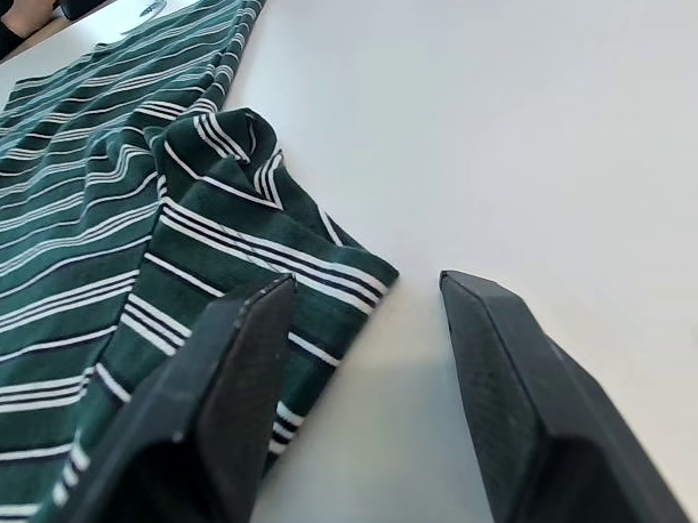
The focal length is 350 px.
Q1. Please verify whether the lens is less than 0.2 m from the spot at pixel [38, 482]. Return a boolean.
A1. true

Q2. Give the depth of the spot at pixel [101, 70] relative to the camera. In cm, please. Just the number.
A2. 29.9

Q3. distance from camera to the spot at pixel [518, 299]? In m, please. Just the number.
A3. 0.071

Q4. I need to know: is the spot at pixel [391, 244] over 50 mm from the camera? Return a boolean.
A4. true

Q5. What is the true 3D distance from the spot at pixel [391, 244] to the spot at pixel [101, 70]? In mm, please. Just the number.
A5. 325

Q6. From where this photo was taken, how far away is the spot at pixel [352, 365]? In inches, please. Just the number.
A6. 3.8

